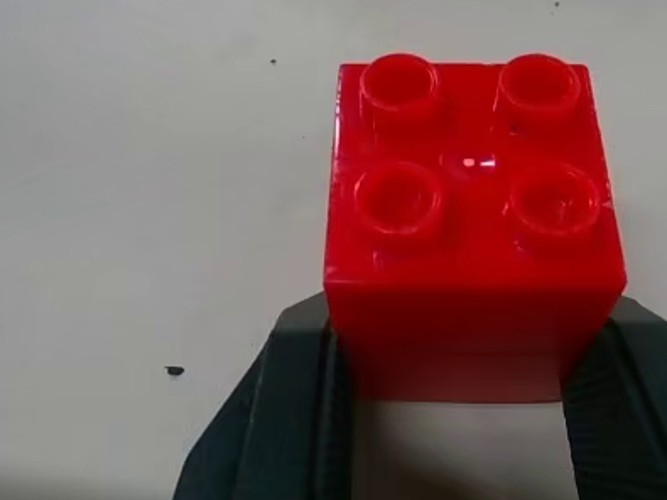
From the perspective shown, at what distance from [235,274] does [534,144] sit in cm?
5.1

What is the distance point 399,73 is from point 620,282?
0.04 metres

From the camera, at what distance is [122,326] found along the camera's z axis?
4.08 inches

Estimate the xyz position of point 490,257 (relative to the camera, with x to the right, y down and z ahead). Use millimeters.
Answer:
(17, 1, 69)

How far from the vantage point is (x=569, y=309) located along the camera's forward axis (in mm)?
71

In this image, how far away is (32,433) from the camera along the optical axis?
0.317ft

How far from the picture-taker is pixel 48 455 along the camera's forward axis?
9.4 cm

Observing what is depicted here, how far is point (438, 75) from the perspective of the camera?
0.08 metres

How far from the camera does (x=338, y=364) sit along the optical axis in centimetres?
7.9

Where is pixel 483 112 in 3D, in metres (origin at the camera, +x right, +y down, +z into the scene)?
(0.018, -0.017, 0.080)

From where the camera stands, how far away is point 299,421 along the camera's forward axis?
67mm

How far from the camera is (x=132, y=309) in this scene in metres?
0.10

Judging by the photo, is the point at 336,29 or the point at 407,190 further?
the point at 336,29

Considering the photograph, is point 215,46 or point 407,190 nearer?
point 407,190

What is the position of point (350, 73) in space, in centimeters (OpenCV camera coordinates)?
(0.2, -2.2, 8.4)

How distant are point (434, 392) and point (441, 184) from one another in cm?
3.2

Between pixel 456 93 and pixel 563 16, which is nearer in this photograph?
pixel 456 93

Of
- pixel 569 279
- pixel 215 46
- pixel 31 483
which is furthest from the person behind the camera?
pixel 215 46

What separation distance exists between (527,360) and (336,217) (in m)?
0.03

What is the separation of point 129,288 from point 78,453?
0.03 metres

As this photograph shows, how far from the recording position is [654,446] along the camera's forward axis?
2.45 inches

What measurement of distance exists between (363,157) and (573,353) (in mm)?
35

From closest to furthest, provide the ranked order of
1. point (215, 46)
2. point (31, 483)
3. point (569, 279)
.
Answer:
point (569, 279)
point (31, 483)
point (215, 46)
